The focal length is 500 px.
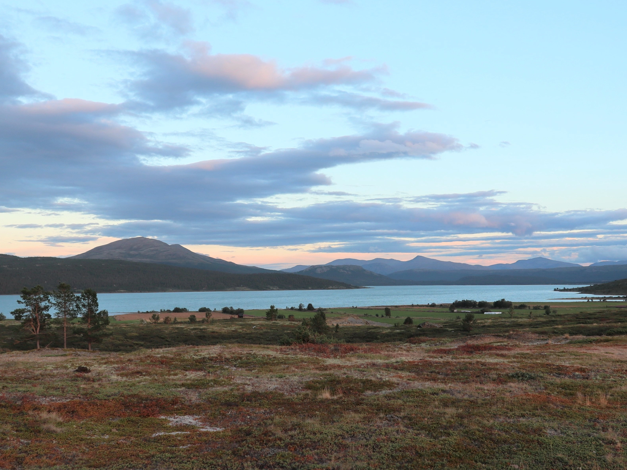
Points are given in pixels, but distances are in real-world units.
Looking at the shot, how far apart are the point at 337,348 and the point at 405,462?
40905mm

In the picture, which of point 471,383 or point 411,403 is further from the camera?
point 471,383

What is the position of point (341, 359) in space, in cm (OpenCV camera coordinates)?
(295, 1255, 4809)

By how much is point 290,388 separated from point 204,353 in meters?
19.5

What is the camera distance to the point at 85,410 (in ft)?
87.2

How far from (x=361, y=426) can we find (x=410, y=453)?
460cm

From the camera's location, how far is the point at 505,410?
79.4 feet

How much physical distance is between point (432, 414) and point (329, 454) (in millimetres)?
7744

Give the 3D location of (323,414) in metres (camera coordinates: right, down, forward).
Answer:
(0.66, 9.35, 24.96)

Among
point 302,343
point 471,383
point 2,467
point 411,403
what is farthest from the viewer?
point 302,343

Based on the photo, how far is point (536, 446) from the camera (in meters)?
18.3

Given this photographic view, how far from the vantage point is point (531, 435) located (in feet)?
64.5

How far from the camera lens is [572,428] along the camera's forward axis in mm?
20475

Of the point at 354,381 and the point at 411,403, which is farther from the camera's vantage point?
the point at 354,381

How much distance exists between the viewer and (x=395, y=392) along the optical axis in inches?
1193

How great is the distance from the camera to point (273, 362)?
44.6 meters

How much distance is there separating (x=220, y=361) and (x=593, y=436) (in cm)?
3245

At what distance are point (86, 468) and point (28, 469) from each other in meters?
1.95

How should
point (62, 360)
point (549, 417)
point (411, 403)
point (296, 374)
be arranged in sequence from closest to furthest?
point (549, 417) < point (411, 403) < point (296, 374) < point (62, 360)

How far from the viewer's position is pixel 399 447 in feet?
62.3

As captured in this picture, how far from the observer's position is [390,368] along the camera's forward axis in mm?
40926

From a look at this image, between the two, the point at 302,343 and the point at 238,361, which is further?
the point at 302,343

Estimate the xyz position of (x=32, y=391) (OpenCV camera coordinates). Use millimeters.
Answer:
(-16860, 9735, 31205)
